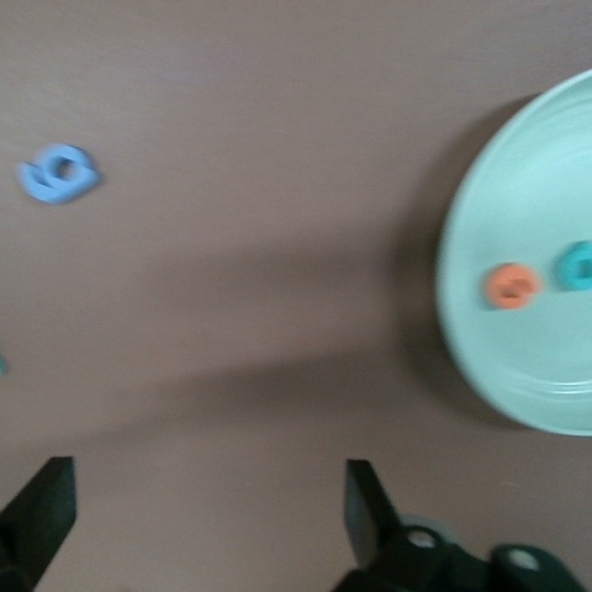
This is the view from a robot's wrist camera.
[request] Which direction, left or right, aligns the end effector with the round pale mint-green plate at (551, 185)?
[reply] Right.
[request] The round pale mint-green plate — depth?
[reply] 25.7 cm.
